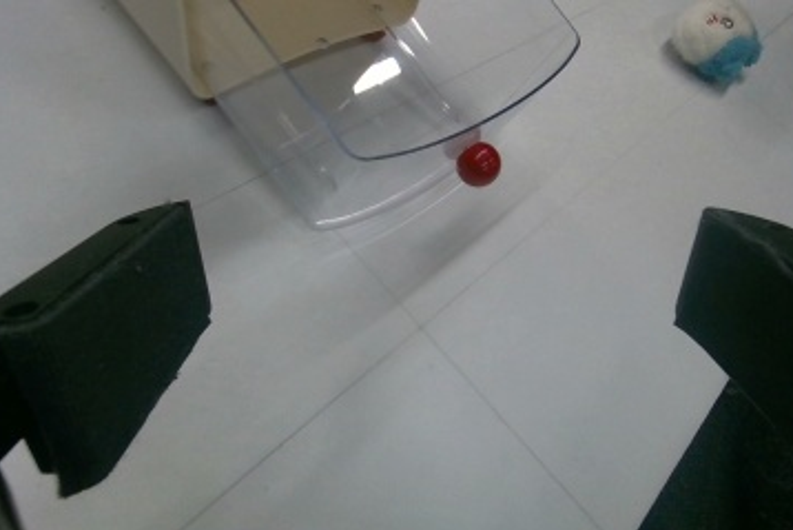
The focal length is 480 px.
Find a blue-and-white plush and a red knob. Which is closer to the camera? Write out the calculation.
Blue-and-white plush: pixel (714, 38), depth ≈ 30.2 cm
Red knob: pixel (479, 160), depth ≈ 17.9 cm
Comparison: 17.9 < 30.2
Answer: red knob
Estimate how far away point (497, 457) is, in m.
0.173
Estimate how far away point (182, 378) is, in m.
0.158
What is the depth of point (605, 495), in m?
0.177
